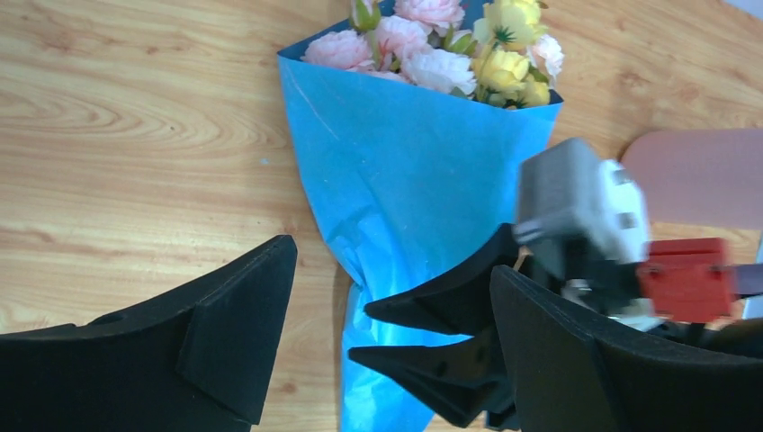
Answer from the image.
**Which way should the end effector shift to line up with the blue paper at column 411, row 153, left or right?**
right

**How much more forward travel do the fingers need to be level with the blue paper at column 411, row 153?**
~187 millimetres

